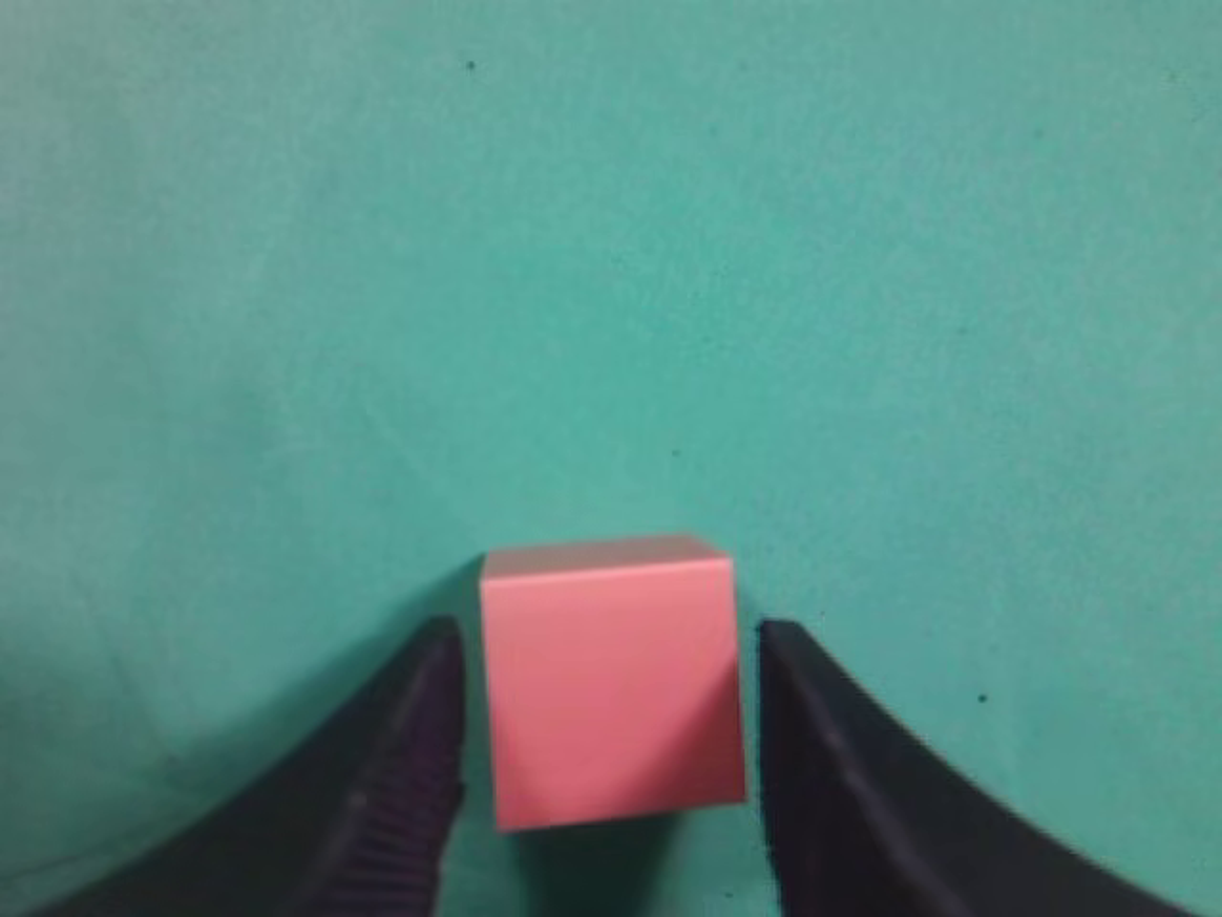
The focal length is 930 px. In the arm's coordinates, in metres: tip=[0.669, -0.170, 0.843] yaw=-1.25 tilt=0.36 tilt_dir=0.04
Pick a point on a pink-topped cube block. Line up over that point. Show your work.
Pink-topped cube block: at (611, 679)
Where the gripper would land: (606, 620)
Offset right in the picture ≈ 0.000 m
Offset up in the picture ≈ -0.005 m
Picture right, in the arm's axes = (cos(yaw), sin(yaw)) = (cos(-1.25), sin(-1.25)) = (0.315, -0.949)
Picture up, in the arm's axes = (-sin(yaw), cos(yaw)) = (0.949, 0.315)
Move = offset right · picture right + offset up · picture up = 0.000 · (0.315, -0.949) + (-0.005) · (0.949, 0.315) = (-0.005, -0.002) m
Goal = tip + move = (0.669, -0.170) + (-0.005, -0.002) = (0.664, -0.172) m
Distance to move = √((-0.005)² + (-0.002)²) = 0.005 m
Lined up already (within 0.02 m)? 0.005 < 0.02, so yes
